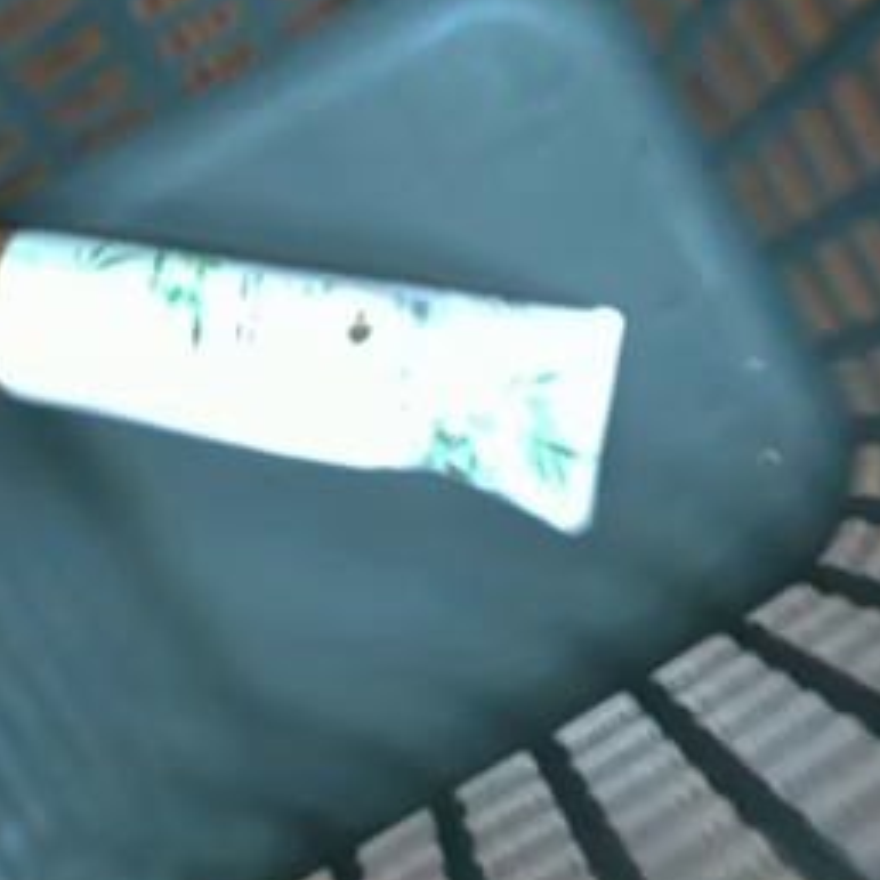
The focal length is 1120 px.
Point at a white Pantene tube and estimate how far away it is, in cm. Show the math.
Position in the image: (350, 371)
Edges: (242, 444), (267, 267)
Apparent size = √((267 - 242)² + (444 - 267)²) = 179 px
Physical size ≈ 5.4 cm
Distance = focal length × physical size / apparent size = 1120 × 5.4 / 179 = 33.8 cm
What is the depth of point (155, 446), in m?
0.357
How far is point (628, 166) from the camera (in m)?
0.371
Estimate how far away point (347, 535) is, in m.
0.362
